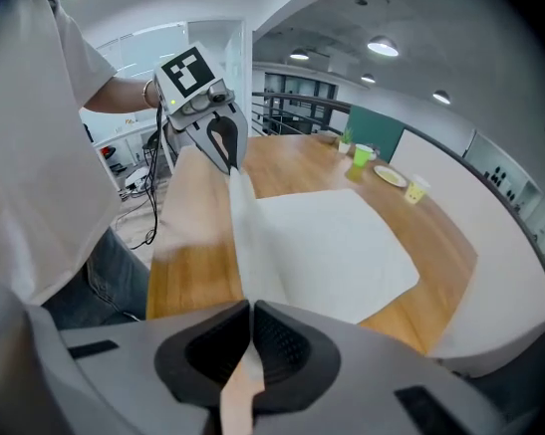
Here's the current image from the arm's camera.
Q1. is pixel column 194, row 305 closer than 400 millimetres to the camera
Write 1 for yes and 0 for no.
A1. 1

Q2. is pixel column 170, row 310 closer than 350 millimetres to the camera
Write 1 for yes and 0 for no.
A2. 1

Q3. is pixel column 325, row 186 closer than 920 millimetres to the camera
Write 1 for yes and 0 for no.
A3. 1

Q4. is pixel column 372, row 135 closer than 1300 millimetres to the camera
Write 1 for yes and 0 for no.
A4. 1

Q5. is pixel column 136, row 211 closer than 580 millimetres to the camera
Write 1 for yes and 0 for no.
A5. 0

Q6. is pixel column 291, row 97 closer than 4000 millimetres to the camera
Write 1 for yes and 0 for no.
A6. 1

